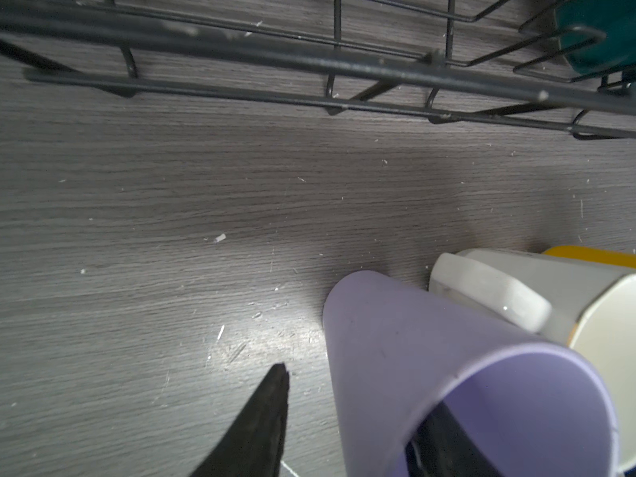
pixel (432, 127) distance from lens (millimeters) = 182
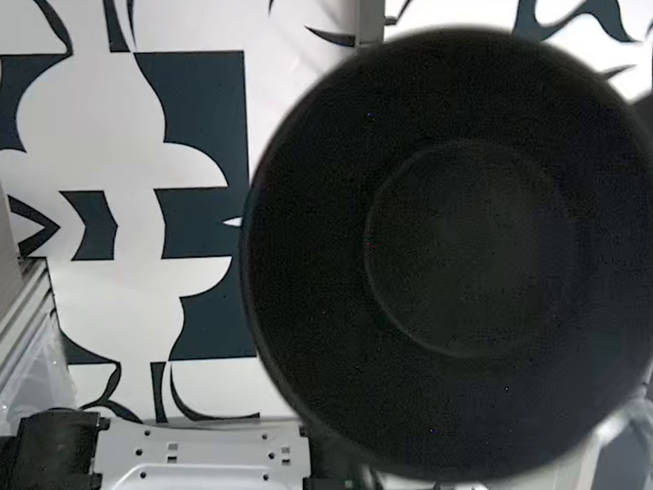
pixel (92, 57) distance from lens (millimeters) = 680
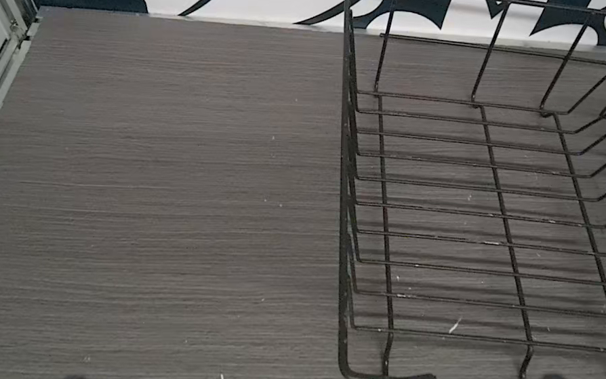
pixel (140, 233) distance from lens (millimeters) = 383
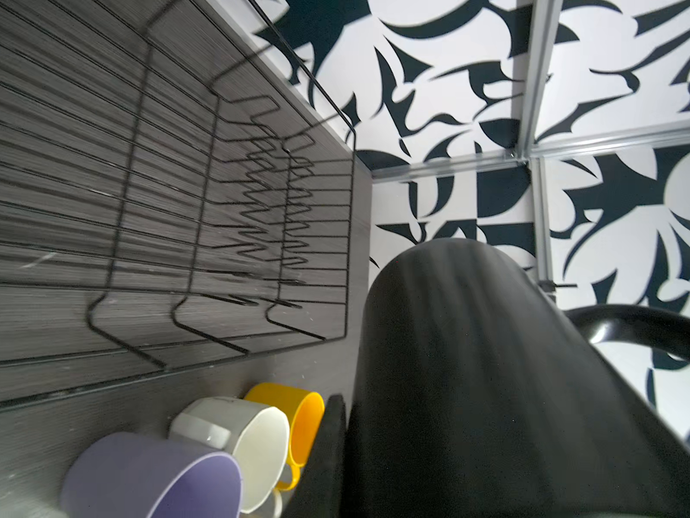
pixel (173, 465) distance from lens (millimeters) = 216
